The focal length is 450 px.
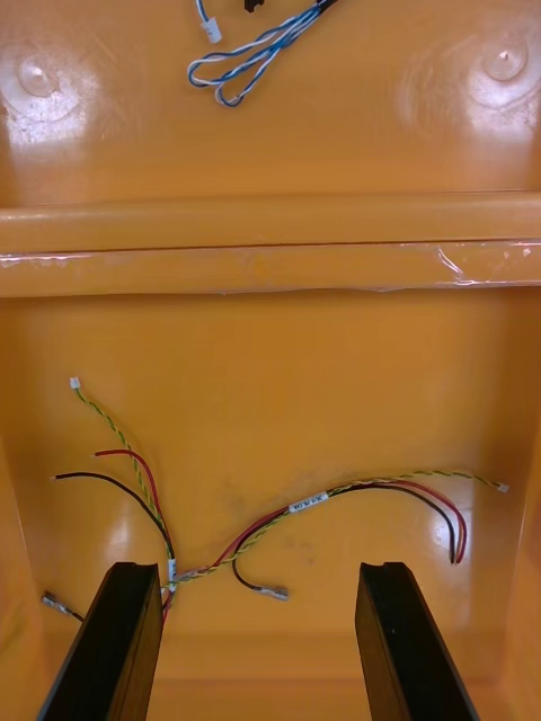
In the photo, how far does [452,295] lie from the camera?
0.223 metres

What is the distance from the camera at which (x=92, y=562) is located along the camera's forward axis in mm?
270

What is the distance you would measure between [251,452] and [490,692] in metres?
0.232

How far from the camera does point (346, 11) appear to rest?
18.7cm

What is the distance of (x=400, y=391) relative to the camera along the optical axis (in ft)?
0.778

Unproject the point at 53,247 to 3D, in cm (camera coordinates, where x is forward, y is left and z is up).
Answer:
(15.6, 7.3, 4.0)

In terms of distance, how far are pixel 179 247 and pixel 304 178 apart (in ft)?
0.278

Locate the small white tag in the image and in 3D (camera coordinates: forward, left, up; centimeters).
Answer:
(312, 503), at (25.4, -3.0, -8.2)

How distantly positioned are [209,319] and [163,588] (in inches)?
6.75

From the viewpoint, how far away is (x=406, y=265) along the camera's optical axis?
156mm

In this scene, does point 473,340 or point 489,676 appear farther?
point 489,676

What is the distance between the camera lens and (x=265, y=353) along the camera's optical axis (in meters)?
0.231

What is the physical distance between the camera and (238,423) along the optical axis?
24.3cm

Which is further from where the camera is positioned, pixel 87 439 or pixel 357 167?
pixel 87 439

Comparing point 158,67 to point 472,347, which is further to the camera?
point 472,347

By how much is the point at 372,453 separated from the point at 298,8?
215mm

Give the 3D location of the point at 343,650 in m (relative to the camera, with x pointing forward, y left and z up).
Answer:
(0.289, -0.054, -0.191)

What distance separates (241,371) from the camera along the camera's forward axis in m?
0.234
